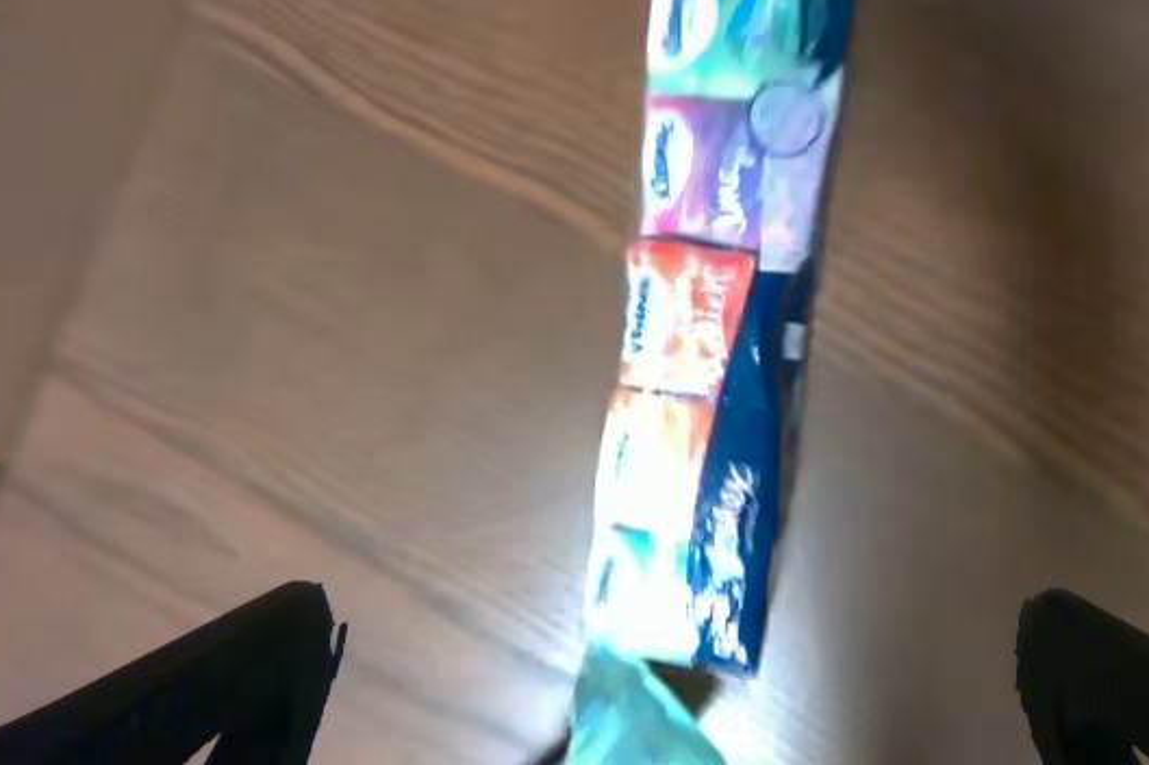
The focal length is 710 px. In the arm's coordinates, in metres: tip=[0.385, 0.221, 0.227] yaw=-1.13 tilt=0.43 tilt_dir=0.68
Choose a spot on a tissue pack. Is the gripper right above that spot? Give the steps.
Tissue pack: pixel (704, 374)
Where the gripper would land: (720, 450)
Error right in the image ≈ -0.006 m
Error up in the image ≈ 0.027 m
Image right, in the arm's axes = (cos(yaw), sin(yaw)) = (cos(-1.13), sin(-1.13)) = (0.427, -0.904)
Image up, in the arm's axes = (-sin(yaw), cos(yaw)) = (0.904, 0.427)
Move = error right × image right + error up × image up = -0.006 × (0.427, -0.904) + 0.027 × (0.904, 0.427) = (0.022, 0.017) m
Goal = tip + move = (0.385, 0.221) + (0.022, 0.017) = (0.407, 0.238) m
Length of the move = √(0.022² + 0.017²) = 0.028 m
Lined up (within 0.02 m)? 0.028 ≥ 0.02, so no
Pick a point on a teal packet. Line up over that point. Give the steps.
Teal packet: pixel (626, 720)
Where the gripper would land: (720, 450)
Error right in the image ≈ -0.040 m
Error up in the image ≈ -0.124 m
Image right, in the arm's axes = (cos(yaw), sin(yaw)) = (cos(-1.13), sin(-1.13)) = (0.427, -0.904)
Image up, in the arm's axes = (-sin(yaw), cos(yaw)) = (0.904, 0.427)
Move = error right × image right + error up × image up = -0.040 × (0.427, -0.904) + (-0.124) × (0.904, 0.427) = (-0.129, -0.017) m
Goal = tip + move = (0.385, 0.221) + (-0.129, -0.017) = (0.256, 0.204) m
Length of the move = √((-0.129)² + (-0.017)²) = 0.130 m
Lined up to begin with (within 0.02 m)? 0.130 ≥ 0.02, so no
